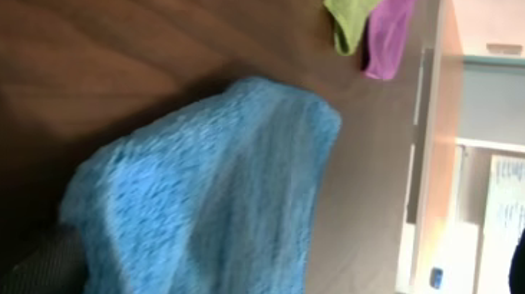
(1) Distance, please: fingertips to the purple cloth at (388, 20). Use inches.
Solution: 16.2 in
(2) Would you say the blue cloth at (181, 172) is left or right of the gripper?
Solution: Left
